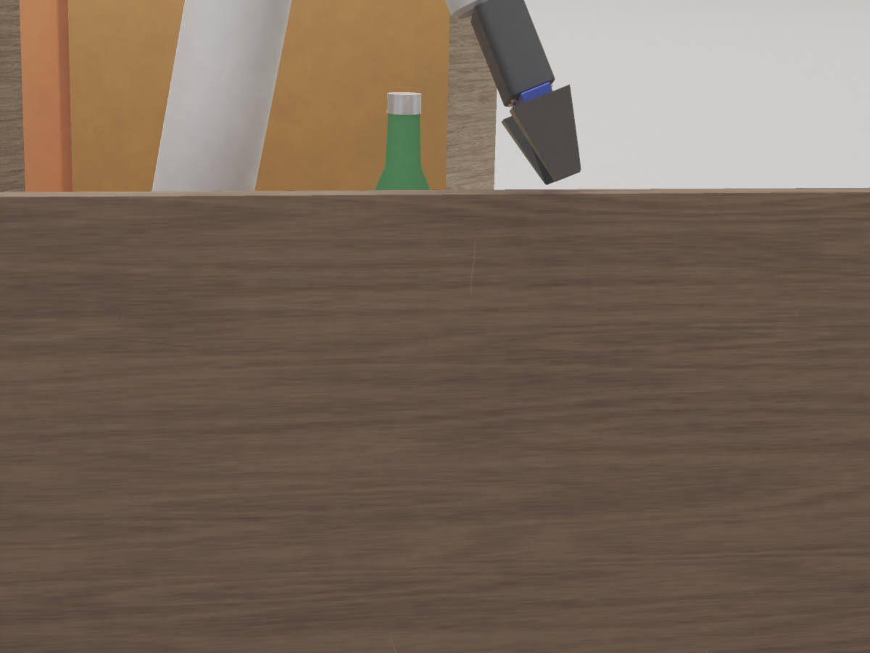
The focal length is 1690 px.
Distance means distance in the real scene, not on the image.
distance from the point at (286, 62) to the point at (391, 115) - 148 cm
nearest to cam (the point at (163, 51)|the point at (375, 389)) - The point at (375, 389)
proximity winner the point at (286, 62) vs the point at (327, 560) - The point at (327, 560)
